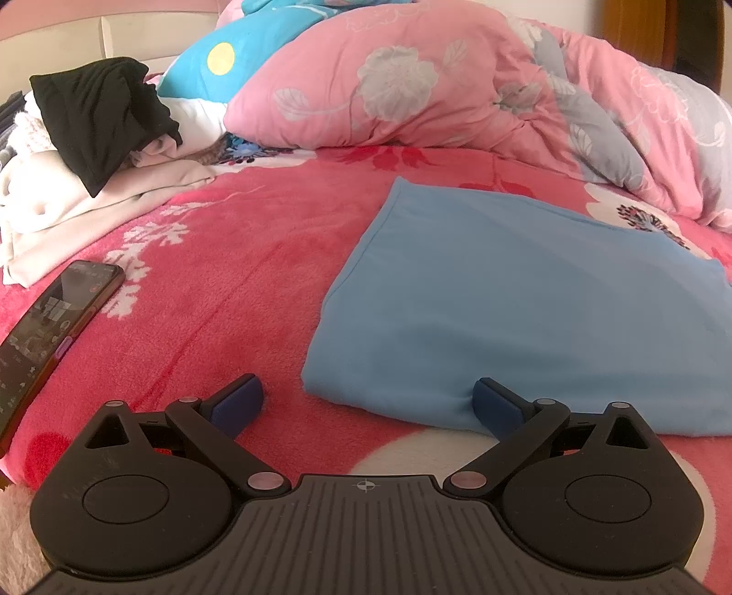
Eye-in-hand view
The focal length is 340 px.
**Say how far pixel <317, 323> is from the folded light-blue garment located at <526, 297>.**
12.5 centimetres

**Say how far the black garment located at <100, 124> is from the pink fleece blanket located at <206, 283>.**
20.0 centimetres

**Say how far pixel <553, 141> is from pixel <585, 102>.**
8.9 centimetres

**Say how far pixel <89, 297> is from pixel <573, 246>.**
37.0 centimetres

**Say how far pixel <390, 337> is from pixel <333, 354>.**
2.9 centimetres

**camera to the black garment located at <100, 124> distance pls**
20.1 centimetres

